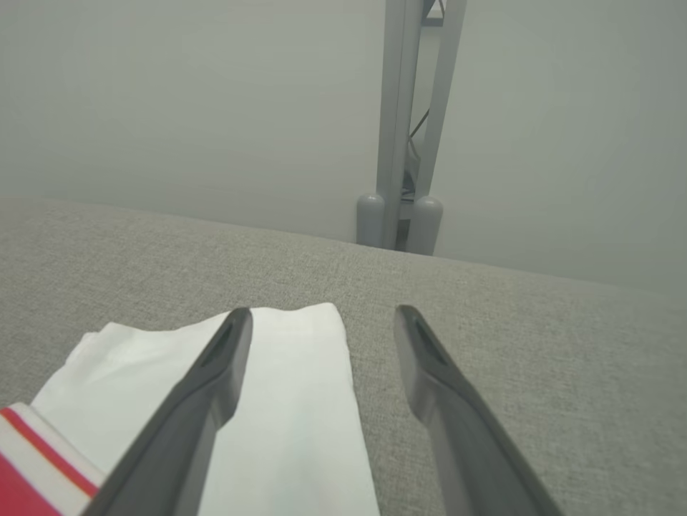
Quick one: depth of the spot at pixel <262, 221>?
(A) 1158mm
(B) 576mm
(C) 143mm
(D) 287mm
B
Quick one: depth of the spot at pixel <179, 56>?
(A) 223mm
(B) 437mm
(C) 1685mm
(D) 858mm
B
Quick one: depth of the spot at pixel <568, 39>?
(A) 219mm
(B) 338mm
B
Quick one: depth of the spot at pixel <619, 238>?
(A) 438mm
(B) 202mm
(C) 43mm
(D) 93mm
A
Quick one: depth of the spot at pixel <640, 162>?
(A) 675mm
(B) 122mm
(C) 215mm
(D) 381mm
D
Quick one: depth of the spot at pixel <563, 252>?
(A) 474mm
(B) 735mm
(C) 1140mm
A
